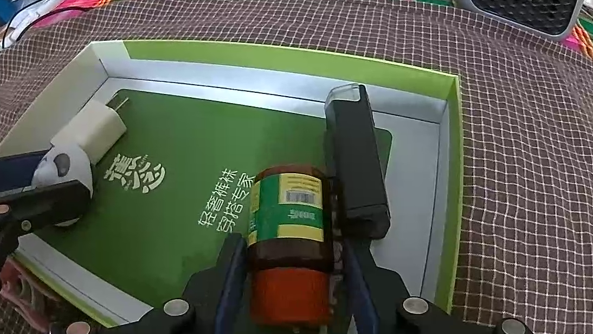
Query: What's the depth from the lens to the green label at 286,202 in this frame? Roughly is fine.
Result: 11 centimeters
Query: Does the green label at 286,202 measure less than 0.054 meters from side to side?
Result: yes
